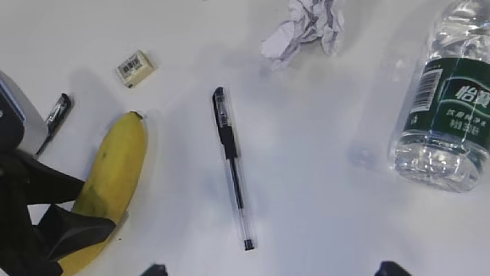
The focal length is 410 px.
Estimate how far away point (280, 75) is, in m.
0.378
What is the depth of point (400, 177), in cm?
33.8
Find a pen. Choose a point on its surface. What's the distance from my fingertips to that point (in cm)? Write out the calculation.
Where the fingertips would meet: at (269, 275), depth ≈ 12.1 cm
Pen: at (225, 127), depth ≈ 37.6 cm
Ahead = object depth - fingertip depth = 37.6 - 12.1 = 25.5 cm
Right of the fingertips ≈ -4.2 cm
Down from the fingertips ≈ -7.9 cm
Total distance = √(ahead² + right² + down²) = √(25.5² + (-4.2)² + (-7.9)²) = 27.0 cm
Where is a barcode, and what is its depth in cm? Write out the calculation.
Position in the image: (430, 80)
Opposite edges: (419, 111), (433, 70)
Size in the image = √((433 - 419)² + (111 - 70)²) = 43 px
Actual size ≈ 3.1 cm
Distance from the camera = focal length · actual size / size in the image = 410 · 3.1 / 43 = 29.6 cm
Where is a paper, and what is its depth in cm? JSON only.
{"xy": [315, 19], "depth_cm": 33.3}
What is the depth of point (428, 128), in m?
0.285
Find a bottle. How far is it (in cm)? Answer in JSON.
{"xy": [442, 152], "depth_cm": 27.9}
